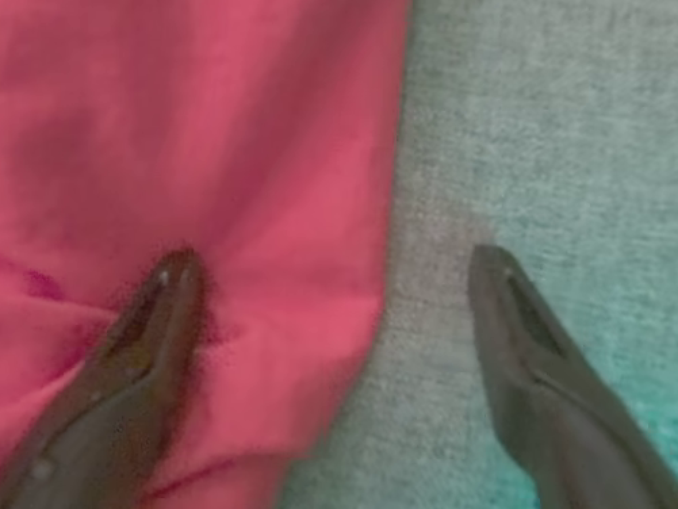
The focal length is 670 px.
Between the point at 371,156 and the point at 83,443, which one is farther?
the point at 371,156

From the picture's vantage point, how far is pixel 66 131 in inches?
3.37

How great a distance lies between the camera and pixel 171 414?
0.088 metres

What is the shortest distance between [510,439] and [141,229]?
57mm

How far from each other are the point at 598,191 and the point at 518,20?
30 mm

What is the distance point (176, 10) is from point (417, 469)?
0.237 ft

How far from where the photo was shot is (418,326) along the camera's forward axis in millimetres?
100

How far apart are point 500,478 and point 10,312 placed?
0.233 ft

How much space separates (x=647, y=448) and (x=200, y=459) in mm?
54

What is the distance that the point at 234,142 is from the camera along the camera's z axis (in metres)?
0.093

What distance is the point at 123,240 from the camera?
0.094m

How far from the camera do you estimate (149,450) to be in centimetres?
8.5

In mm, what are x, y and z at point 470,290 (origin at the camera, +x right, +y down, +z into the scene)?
(19, 5, 97)

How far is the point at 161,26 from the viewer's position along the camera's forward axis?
8.7cm

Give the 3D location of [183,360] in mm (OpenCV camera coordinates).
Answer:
(-21, 14, 91)

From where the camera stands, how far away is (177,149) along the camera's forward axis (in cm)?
9.2

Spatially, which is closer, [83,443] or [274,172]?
[83,443]

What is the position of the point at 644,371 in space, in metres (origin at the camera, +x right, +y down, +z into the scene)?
(0.042, 0.016, 0.093)

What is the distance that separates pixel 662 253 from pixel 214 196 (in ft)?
0.210

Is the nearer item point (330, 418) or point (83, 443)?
point (83, 443)

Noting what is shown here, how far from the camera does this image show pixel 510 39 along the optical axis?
104 millimetres
